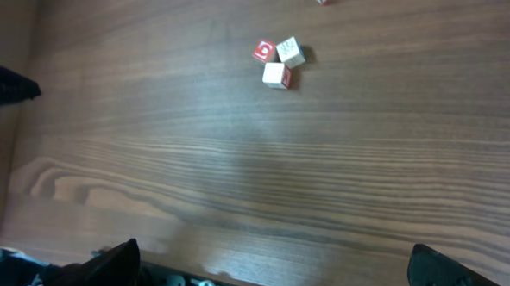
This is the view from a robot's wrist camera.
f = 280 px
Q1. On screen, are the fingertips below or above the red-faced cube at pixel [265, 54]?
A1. In the image, the fingertips are below the red-faced cube at pixel [265, 54].

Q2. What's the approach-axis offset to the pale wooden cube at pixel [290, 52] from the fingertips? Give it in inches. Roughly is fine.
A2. The pale wooden cube at pixel [290, 52]: 14 in.

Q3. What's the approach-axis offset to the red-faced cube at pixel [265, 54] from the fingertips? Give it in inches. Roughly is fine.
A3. The red-faced cube at pixel [265, 54]: 15 in.

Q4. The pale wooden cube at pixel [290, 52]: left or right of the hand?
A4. From what I can see, right.

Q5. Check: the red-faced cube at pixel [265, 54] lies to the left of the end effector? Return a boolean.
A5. true

